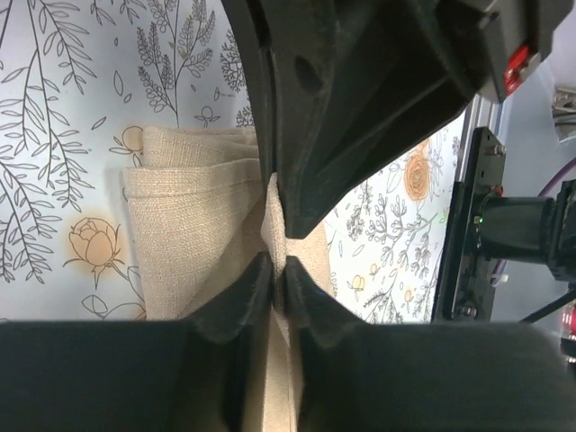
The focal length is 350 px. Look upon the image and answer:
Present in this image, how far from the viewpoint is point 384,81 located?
4.04 inches

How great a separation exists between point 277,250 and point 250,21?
0.243 ft

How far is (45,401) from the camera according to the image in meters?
0.03

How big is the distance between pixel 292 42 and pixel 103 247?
0.11 m

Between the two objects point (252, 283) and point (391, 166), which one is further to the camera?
point (391, 166)

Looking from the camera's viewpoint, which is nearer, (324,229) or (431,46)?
(431,46)

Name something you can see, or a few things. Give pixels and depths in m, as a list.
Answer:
- napkin (189,216): 0.143 m

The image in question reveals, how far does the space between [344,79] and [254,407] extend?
0.260ft

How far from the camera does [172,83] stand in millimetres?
153

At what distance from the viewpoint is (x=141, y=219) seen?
13.8 cm

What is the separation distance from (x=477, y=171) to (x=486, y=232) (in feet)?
0.20

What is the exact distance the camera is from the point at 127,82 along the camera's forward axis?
0.463 feet

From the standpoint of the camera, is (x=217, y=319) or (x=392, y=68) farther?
(x=392, y=68)

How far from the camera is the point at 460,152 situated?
1.104 feet

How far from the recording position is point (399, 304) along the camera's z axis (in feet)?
0.91

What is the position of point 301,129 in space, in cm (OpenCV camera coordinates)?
(0.5, -2.3, 9.2)

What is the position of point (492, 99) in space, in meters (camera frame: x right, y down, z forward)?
(0.063, -0.036, 0.104)

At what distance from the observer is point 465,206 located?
0.33m
